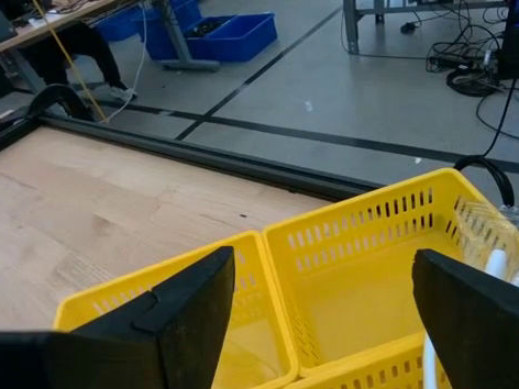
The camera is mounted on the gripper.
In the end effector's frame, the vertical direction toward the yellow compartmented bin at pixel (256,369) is down.
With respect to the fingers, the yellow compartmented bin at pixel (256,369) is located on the left.
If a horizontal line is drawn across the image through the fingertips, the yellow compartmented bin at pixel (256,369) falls below it.
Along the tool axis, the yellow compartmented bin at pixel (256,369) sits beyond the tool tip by 3.7 in.
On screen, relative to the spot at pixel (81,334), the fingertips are higher.
